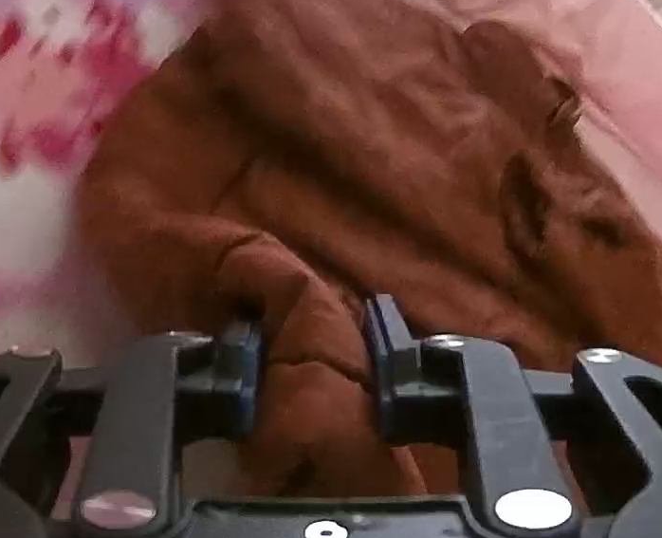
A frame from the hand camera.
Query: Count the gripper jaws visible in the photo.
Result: Two
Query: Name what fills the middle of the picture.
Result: A crumpled brown garment
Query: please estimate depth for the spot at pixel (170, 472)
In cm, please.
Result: 7.2 cm
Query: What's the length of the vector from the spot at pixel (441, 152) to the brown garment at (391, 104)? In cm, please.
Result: 4.5 cm
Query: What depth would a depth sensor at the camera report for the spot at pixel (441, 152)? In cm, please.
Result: 41.9 cm
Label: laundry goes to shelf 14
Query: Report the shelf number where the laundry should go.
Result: The laundry should go to shelf 14.
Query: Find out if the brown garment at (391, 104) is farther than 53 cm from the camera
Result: no
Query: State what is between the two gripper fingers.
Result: A fold of brown fabric
